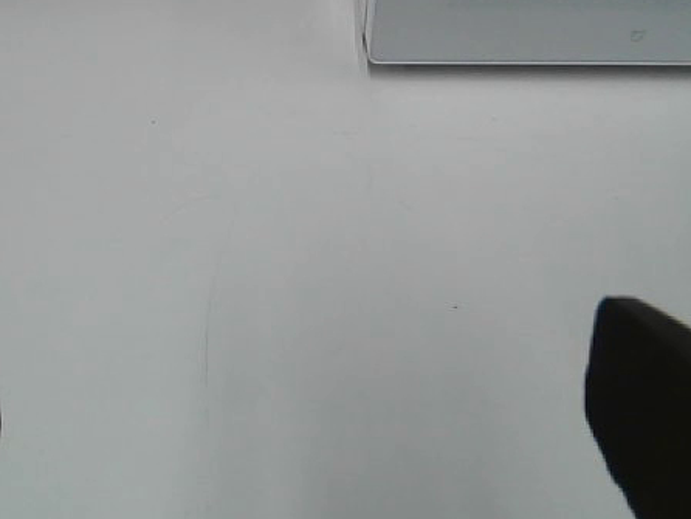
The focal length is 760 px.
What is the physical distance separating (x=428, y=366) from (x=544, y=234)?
11.4 centimetres

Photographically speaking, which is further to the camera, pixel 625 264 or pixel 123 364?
pixel 625 264

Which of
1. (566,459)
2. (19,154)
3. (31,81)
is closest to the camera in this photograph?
(566,459)

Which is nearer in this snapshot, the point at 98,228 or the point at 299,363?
the point at 299,363

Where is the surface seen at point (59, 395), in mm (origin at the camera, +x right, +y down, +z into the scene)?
(-141, 67, 375)

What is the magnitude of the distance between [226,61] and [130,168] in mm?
118

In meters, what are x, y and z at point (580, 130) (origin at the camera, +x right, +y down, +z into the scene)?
(0.152, -0.084, 0.505)

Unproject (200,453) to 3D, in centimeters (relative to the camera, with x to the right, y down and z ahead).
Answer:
(-6.8, 9.1, 36.4)

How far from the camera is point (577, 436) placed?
15.04 inches

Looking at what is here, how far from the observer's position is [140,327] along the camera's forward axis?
40.1 cm

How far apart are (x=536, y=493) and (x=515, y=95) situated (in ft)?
0.89

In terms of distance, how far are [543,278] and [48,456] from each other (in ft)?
0.89

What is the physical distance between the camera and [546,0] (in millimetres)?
487

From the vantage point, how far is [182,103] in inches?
19.82

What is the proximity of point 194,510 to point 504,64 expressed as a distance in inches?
13.96

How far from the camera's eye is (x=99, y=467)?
0.36 m

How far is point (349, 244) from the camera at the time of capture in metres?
0.44

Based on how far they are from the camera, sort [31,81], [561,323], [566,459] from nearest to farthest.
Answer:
[566,459] < [561,323] < [31,81]

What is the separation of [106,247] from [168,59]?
169 millimetres

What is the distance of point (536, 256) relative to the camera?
17.43 inches

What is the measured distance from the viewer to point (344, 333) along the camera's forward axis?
1.332 feet

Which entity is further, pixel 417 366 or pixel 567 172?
pixel 567 172

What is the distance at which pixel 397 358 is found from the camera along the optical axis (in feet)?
1.31
